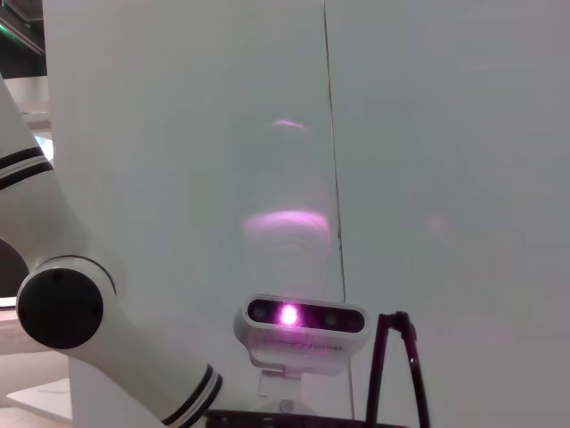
### i need the depth for the spot at pixel (94, 94)
A rough figure will do.
I'd say 79 centimeters.

### Checking: how far is the spot at pixel (354, 104) from my camera right now? A rough figure will do.
It's about 77 centimeters away.

### Give me the depth of the spot at pixel (212, 198). A rough figure will do.
It's about 78 centimeters away.

### Say how far the spot at pixel (94, 94) is from the spot at pixel (456, 46). A rough figure will do.
~52 centimeters

### From this vantage point, how far off is the spot at pixel (185, 118)? A rough figure will do.
It's about 78 centimeters away.

### Compute the depth of the spot at pixel (336, 240) in camera coordinates. A rough figure will do.
Its depth is about 78 centimeters.

